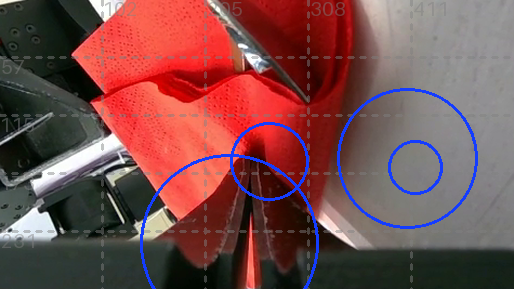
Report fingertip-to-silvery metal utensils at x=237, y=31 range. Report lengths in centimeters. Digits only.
7.0
